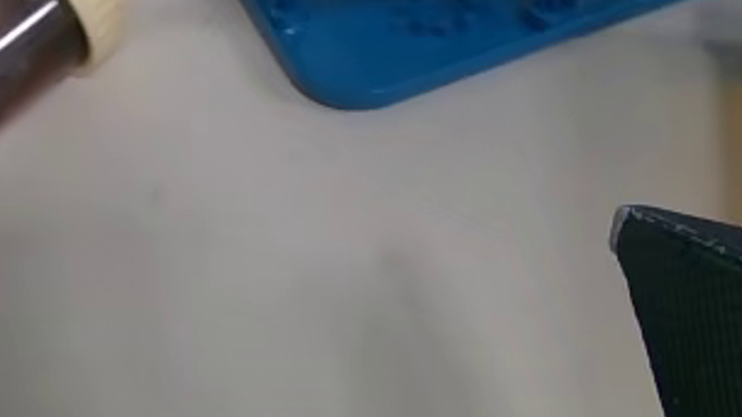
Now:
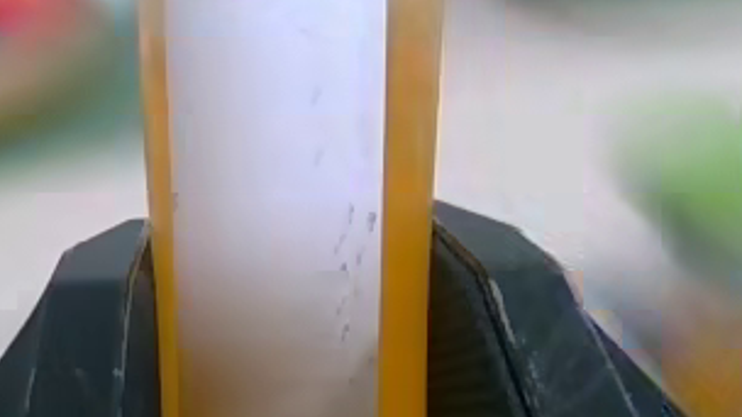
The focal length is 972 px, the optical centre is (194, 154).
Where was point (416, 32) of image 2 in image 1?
moved
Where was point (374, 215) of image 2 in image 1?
moved
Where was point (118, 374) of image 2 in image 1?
on the gripper
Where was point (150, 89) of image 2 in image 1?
moved
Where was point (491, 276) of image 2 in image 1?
on the gripper
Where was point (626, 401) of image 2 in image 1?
on the gripper
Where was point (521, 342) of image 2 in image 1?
on the gripper
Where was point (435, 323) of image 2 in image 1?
on the gripper
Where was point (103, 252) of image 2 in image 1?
on the gripper
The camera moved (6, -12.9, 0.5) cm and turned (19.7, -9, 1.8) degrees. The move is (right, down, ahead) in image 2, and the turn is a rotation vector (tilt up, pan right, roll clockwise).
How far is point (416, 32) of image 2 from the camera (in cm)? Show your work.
Match in image 1: it moved, so can't triangulate
Estimated depth ≈ 7.8 cm
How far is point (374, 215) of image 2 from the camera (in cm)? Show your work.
Match in image 1: it moved, so can't triangulate
Estimated depth ≈ 7.8 cm
